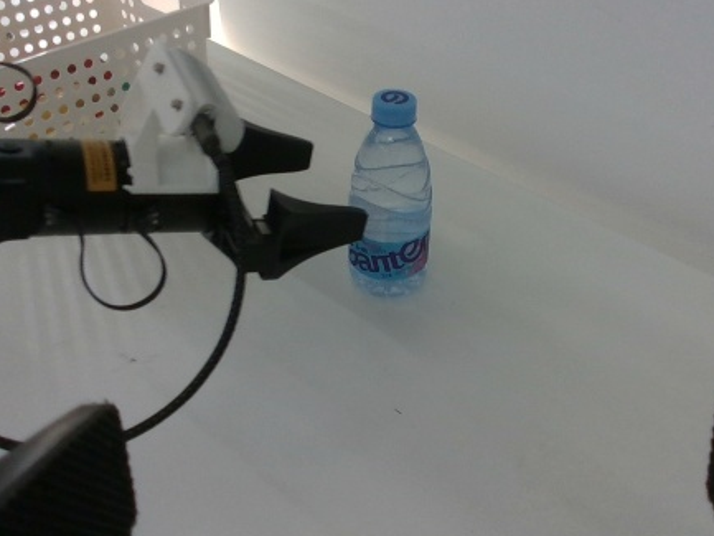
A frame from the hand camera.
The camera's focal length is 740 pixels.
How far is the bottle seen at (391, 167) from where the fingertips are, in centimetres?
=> 43.5
